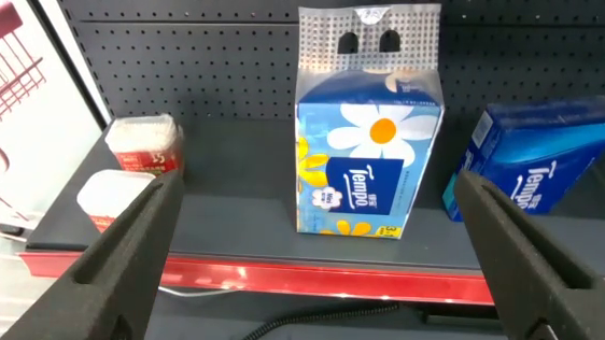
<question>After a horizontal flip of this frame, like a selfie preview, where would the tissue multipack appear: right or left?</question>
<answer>left</answer>
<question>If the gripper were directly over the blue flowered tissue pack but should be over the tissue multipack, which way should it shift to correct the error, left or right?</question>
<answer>right</answer>
